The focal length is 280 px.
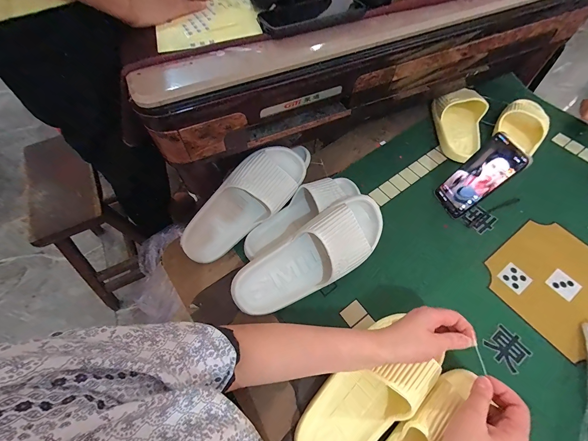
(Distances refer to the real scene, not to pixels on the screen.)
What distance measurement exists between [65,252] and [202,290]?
0.422 metres

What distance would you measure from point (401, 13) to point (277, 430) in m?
0.696

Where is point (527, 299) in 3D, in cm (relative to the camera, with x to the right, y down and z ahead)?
(40.8, 13.8, 48.4)

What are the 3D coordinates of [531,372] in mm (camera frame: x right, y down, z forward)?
(367, 236, 428)

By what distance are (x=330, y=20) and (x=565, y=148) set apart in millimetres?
650

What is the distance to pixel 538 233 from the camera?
0.548m

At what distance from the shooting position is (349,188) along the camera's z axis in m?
0.592

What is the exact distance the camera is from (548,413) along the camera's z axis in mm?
398

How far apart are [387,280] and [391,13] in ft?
1.534

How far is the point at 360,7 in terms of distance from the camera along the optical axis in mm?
449

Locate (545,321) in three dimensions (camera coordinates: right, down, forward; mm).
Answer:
(420, 169, 464)

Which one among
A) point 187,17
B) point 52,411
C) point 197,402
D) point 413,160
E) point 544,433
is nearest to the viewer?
point 52,411

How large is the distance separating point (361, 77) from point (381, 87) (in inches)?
2.41

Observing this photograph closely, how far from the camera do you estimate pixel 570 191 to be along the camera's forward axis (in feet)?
1.950

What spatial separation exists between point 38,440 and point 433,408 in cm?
40.2

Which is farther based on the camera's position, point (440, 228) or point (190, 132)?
point (440, 228)

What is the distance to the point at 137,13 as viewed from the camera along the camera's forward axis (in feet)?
1.505

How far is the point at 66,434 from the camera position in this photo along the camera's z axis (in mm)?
163

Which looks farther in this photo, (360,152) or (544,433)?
(360,152)

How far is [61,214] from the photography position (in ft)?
2.203

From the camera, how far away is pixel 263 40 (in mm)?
425

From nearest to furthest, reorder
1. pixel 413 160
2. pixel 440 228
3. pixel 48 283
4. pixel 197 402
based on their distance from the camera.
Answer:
pixel 197 402 < pixel 440 228 < pixel 413 160 < pixel 48 283

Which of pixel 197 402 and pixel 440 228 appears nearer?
pixel 197 402
